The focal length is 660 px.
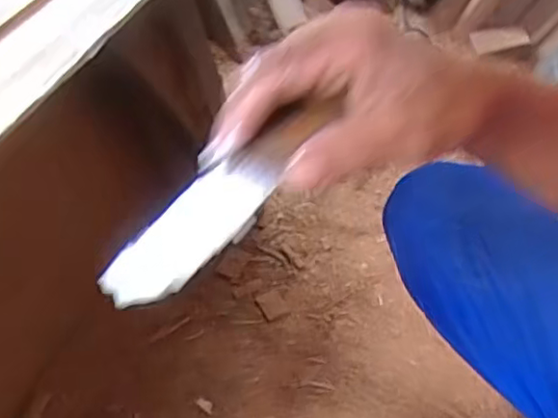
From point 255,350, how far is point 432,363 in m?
0.258

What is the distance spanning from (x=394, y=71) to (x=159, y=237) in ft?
0.435

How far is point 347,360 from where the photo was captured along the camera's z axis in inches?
37.58

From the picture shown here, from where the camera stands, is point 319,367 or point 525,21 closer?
point 319,367

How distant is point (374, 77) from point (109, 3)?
0.502 feet

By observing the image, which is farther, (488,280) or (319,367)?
(319,367)

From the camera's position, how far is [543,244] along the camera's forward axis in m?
0.590

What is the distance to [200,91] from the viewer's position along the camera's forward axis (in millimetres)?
1012

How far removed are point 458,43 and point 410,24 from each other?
130mm

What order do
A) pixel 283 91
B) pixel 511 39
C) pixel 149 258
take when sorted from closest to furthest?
pixel 149 258 < pixel 283 91 < pixel 511 39

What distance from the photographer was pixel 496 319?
23.50 inches

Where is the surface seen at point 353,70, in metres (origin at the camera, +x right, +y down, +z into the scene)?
(0.034, -0.063, 0.296)

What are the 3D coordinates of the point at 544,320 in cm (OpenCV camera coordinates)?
(23.8, 10.0, 57.6)

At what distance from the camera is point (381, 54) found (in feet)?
0.971

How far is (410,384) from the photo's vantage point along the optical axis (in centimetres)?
90.6

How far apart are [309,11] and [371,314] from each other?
87.3 cm

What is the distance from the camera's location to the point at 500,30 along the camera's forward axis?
143.2cm

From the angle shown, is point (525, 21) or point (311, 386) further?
point (525, 21)

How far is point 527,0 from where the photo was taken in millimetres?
1415

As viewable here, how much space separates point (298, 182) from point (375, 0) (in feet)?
4.608

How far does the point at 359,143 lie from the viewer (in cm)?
29.1

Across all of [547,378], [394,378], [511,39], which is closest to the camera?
[547,378]

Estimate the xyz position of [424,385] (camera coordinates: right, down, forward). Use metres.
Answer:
(0.202, 0.245, 0.901)
